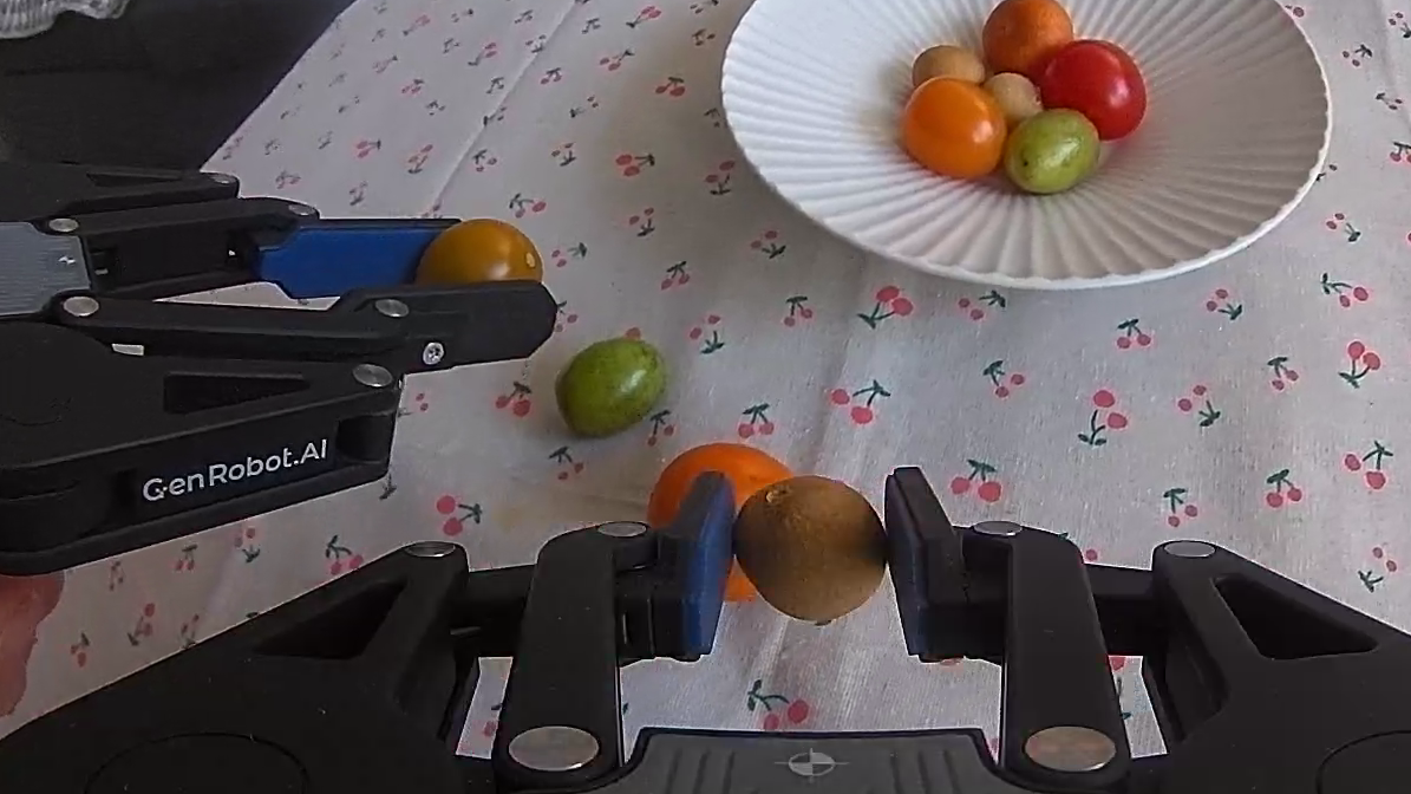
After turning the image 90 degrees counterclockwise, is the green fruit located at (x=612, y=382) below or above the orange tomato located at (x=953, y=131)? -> Below
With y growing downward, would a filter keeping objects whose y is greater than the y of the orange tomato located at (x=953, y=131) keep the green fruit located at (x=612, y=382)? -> Yes
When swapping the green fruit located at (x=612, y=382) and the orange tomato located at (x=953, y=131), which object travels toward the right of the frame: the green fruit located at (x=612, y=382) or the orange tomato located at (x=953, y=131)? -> The green fruit
